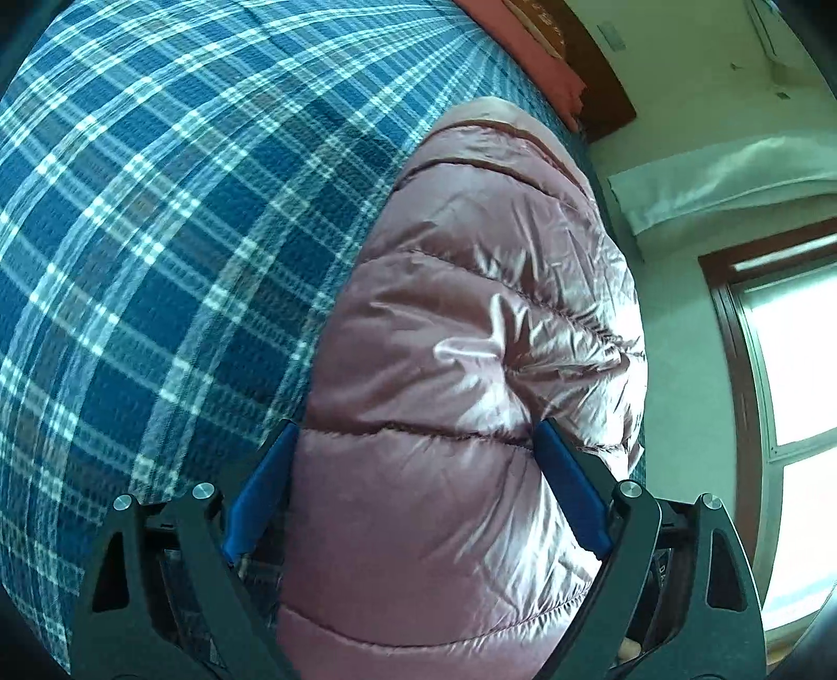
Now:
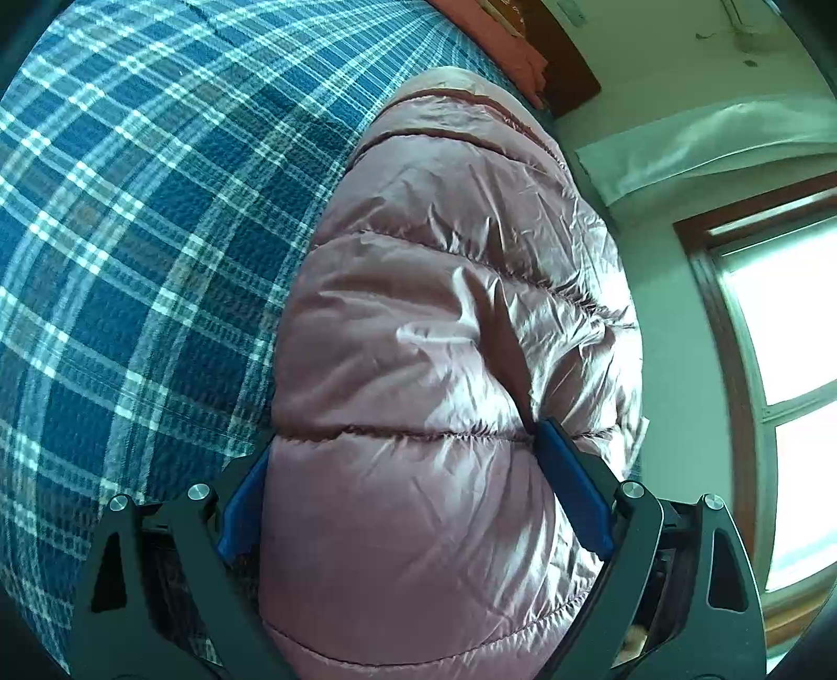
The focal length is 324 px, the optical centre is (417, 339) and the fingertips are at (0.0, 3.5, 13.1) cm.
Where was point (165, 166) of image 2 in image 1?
[221, 168]
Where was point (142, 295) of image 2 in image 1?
[194, 289]
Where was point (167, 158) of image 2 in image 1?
[223, 161]
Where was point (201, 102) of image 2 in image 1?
[256, 109]
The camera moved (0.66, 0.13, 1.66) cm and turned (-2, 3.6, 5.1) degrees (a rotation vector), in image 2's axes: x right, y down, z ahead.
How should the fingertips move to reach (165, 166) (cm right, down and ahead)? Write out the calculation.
In image 1: (221, 168)
Lens distortion: too large to triangulate
Depth: about 12.1 cm
Right of the camera: about -14.3 cm
Down from the camera: about -9.9 cm
Offset = (right, down, depth) - fingertips = (-14.3, -9.9, 12.1) - (0.0, 3.5, 13.1) = (-14.3, -13.4, -1.0) cm
Between the fingers? no
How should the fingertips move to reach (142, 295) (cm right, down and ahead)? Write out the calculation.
In image 1: (194, 289)
Lens distortion: too large to triangulate
Depth: about 11.2 cm
Right of the camera: about -13.2 cm
Down from the camera: about -2.1 cm
Offset = (right, down, depth) - fingertips = (-13.2, -2.1, 11.2) - (0.0, 3.5, 13.1) = (-13.2, -5.6, -1.9) cm
Between the fingers? no
